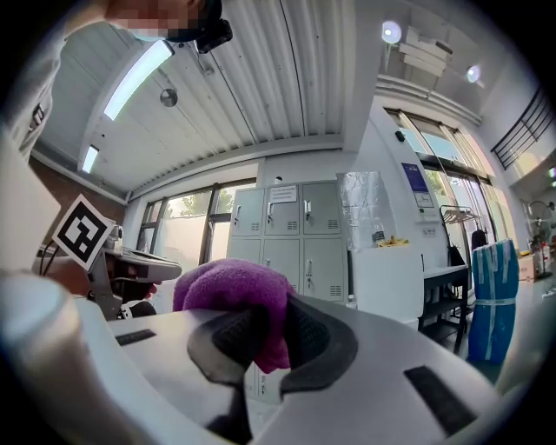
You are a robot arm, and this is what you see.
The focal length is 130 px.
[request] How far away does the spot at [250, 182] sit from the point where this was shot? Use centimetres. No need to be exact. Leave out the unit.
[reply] 208
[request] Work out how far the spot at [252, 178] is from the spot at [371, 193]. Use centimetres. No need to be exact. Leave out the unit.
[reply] 175
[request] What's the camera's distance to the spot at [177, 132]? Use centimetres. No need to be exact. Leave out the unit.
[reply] 144
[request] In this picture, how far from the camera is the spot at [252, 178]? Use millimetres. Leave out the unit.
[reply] 2103
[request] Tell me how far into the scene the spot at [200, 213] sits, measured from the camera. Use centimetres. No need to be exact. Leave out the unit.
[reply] 218
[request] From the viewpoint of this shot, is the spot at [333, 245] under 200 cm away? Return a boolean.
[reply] true
